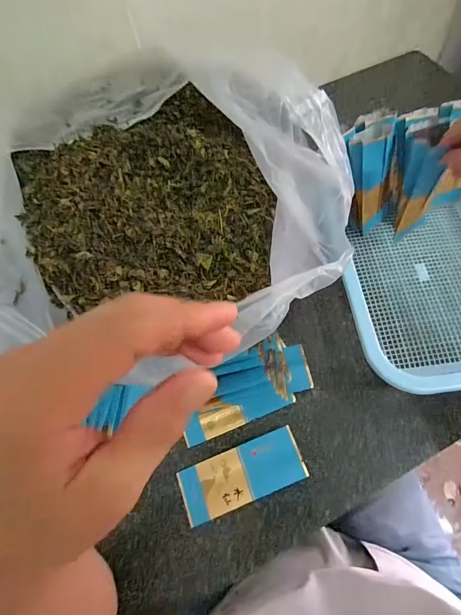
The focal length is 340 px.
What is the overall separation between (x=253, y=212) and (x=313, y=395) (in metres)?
0.213

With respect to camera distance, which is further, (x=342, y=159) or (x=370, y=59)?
(x=370, y=59)

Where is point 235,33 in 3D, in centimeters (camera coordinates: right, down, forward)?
(1.1, -38.5, 50.0)

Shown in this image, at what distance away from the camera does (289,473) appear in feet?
1.081

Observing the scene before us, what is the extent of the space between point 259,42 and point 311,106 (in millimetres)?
287

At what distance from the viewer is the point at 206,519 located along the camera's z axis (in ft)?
1.094

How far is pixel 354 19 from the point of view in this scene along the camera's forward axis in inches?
22.09

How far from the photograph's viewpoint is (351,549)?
350 millimetres

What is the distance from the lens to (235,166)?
0.363 meters

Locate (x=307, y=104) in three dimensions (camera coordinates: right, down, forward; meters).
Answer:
(0.075, -0.191, 0.325)

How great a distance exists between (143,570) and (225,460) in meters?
0.123

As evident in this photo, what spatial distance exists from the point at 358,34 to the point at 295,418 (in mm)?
647

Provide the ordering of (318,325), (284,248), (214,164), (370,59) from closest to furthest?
(284,248), (214,164), (318,325), (370,59)

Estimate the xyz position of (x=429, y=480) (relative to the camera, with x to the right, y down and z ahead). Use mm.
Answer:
(609, 532, 947)

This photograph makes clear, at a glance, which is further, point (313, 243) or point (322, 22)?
point (322, 22)

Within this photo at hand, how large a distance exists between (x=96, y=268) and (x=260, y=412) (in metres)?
0.221

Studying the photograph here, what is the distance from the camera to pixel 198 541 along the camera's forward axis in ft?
1.076

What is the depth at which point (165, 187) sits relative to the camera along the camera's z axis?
365 mm

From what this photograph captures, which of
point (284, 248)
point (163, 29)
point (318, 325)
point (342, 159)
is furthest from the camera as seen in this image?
point (163, 29)

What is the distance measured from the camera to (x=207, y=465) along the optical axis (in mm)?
354

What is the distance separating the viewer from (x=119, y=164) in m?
0.351

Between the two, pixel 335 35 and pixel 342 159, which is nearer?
pixel 342 159

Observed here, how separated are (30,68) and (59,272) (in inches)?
12.65
